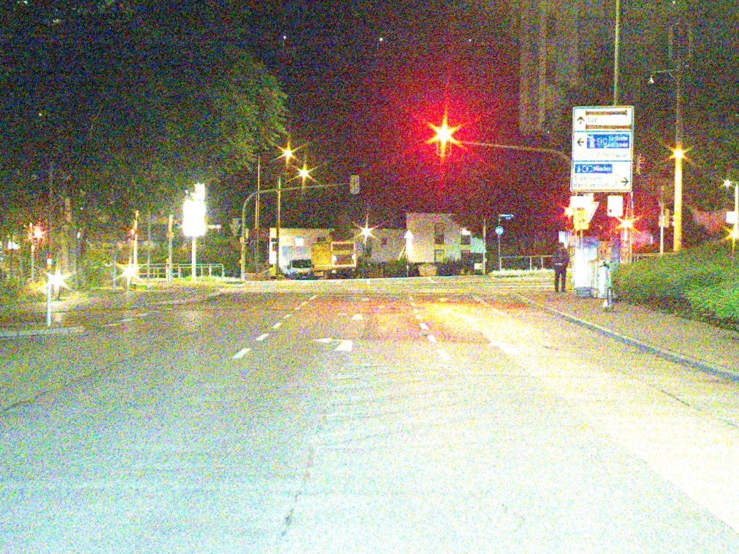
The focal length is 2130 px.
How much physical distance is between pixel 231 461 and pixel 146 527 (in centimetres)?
360

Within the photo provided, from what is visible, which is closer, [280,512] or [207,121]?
[280,512]

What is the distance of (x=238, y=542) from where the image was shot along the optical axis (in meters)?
11.0

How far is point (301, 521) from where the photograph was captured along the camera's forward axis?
11809 mm

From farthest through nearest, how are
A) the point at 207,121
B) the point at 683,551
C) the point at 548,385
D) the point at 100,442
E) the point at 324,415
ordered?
1. the point at 207,121
2. the point at 548,385
3. the point at 324,415
4. the point at 100,442
5. the point at 683,551

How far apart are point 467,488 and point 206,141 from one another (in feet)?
158

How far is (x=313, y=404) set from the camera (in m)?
20.2

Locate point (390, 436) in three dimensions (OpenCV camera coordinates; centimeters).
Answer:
(17, 129, 1729)

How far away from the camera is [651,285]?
195 feet

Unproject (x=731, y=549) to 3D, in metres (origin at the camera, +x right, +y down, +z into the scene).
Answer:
(1.87, 1.40, 10.92)

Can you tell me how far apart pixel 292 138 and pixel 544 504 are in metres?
51.6

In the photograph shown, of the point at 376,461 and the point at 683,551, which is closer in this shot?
the point at 683,551

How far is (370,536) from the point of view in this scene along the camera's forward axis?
11372mm

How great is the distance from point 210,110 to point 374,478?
46.7 m

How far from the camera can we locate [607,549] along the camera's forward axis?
10830 mm

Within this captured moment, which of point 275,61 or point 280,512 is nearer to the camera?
point 280,512

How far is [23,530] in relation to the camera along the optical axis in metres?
11.2

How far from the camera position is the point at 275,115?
61.3 m

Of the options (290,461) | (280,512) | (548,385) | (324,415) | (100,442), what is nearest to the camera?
(280,512)

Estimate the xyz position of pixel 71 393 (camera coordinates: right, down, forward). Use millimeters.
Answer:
(-2995, 1168, 21443)

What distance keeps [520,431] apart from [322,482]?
444 centimetres

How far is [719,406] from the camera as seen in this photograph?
70.2ft

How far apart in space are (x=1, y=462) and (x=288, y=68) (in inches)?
1944
